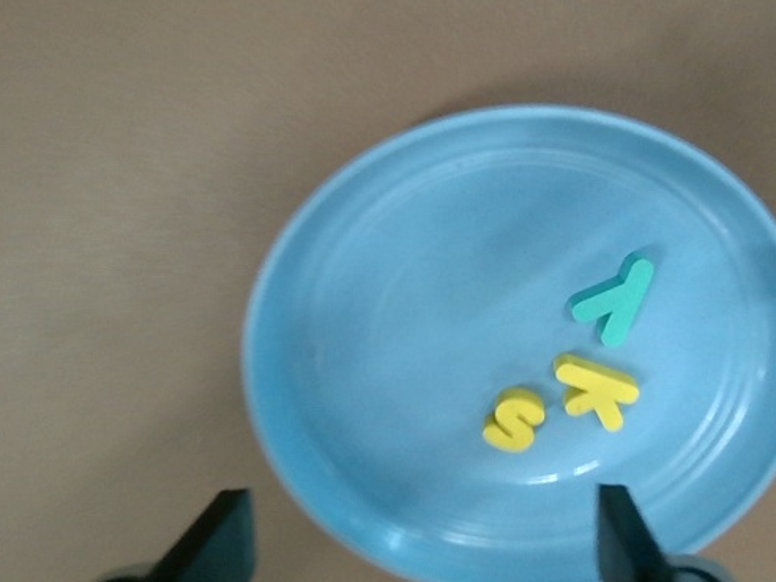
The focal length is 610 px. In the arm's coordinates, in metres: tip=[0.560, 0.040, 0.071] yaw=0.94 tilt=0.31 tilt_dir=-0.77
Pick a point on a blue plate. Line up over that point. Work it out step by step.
Blue plate: pixel (414, 291)
Going straight down, the gripper lands at: (446, 359)
Gap right in the image ≈ -0.011 m
Gap up in the image ≈ 0.029 m
Image right, in the arm's axes = (cos(yaw), sin(yaw)) = (cos(0.94), sin(0.94)) = (0.590, 0.808)
Image up, in the arm's axes = (-sin(yaw), cos(yaw)) = (-0.808, 0.590)
Move = gap right × image right + gap up × image up = -0.011 × (0.590, 0.808) + 0.029 × (-0.808, 0.590) = (-0.030, 0.008) m
Goal = tip + move = (0.560, 0.040) + (-0.030, 0.008) = (0.530, 0.048) m
Length of the move = √((-0.030)² + 0.008²) = 0.031 m
Lined up before the move (within 0.02 m)? 0.031 ≥ 0.02, so no
